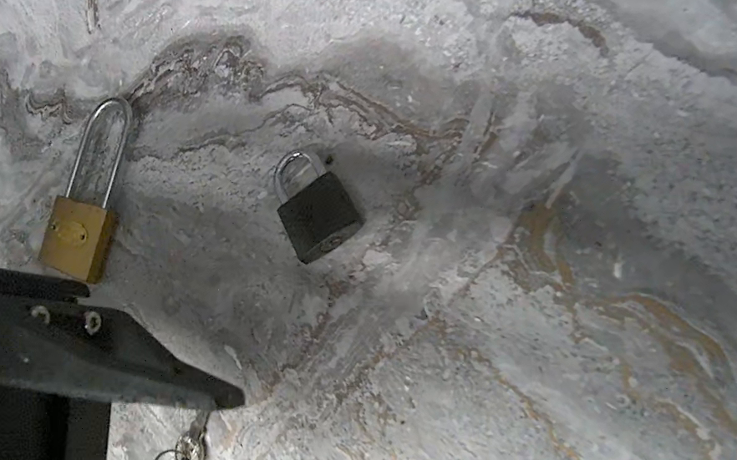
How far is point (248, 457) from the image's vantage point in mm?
262

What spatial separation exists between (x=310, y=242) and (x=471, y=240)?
6.6 centimetres

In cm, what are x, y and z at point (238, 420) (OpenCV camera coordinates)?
(-6.3, 8.7, 26.8)

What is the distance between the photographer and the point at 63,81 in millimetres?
383

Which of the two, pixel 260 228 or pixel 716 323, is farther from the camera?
pixel 260 228

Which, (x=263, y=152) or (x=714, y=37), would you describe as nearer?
(x=714, y=37)

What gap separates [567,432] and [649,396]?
26mm

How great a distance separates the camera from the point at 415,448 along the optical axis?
239 mm

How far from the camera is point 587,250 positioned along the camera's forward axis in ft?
0.772

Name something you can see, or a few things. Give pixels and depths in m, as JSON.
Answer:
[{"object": "brass padlock", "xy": [77, 240], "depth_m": 0.319}, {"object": "counter", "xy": [620, 83], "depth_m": 0.244}]

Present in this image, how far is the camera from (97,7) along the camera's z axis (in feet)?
1.265

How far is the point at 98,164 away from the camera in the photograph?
1.142 feet

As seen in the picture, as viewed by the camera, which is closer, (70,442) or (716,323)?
(70,442)

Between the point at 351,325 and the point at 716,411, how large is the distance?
117mm

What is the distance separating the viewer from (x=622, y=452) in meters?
0.218

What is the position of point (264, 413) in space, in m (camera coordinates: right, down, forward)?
(-0.049, 0.081, 0.264)

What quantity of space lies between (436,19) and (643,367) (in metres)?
0.153

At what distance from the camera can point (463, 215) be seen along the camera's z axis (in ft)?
0.831
